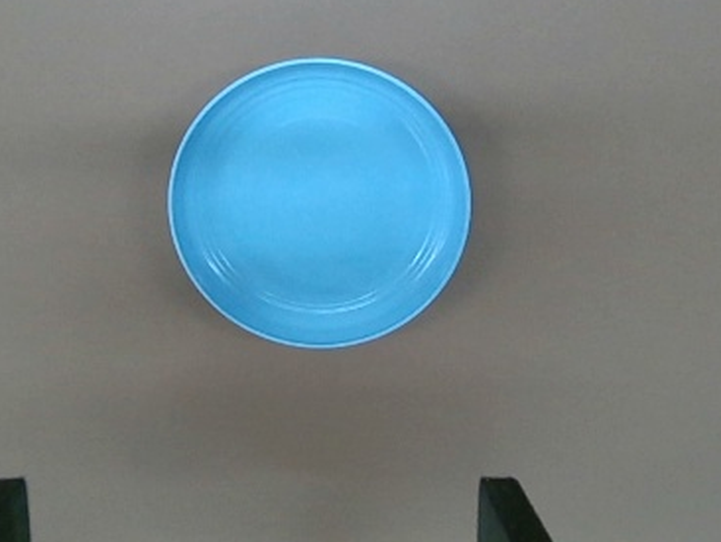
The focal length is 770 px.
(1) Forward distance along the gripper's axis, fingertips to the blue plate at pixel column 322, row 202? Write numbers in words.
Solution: Thirty-six centimetres
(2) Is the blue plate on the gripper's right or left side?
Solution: Right
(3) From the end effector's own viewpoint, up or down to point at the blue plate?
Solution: Up
